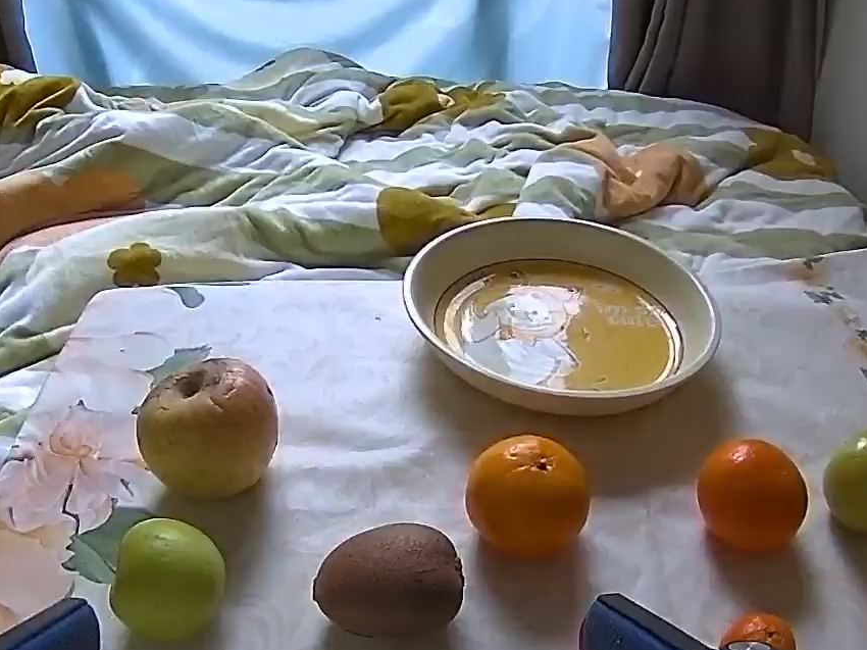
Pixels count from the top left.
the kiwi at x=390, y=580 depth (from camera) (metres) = 0.298
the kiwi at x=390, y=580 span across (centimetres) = 6.1
